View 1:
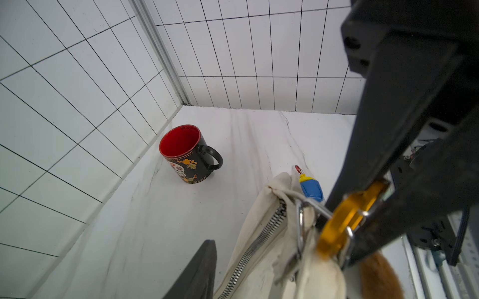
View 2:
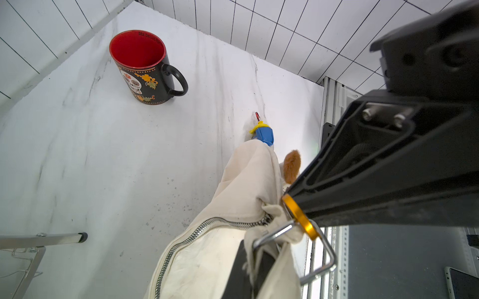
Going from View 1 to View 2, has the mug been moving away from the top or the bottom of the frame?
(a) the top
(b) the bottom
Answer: (b) the bottom
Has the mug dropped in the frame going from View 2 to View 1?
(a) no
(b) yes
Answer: (b) yes
